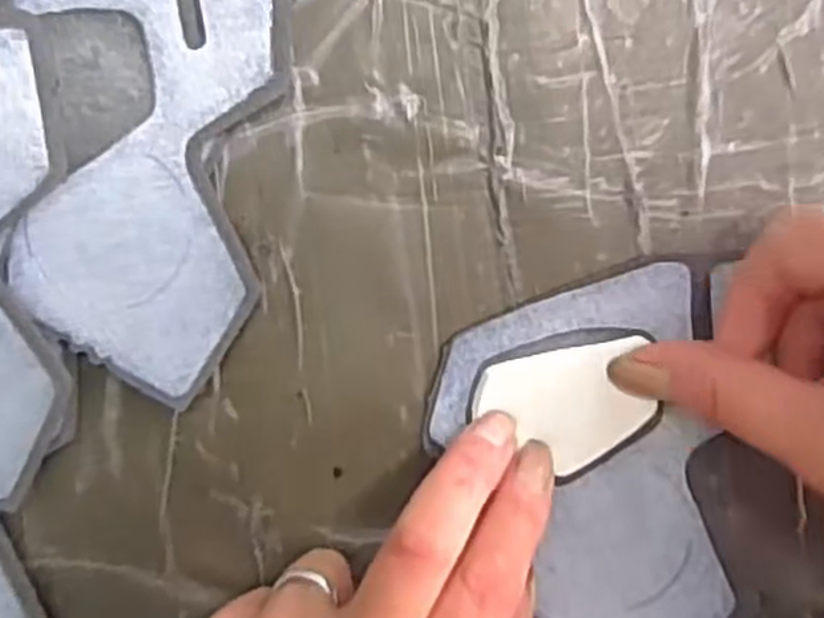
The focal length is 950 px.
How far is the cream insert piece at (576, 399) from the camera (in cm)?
27.9
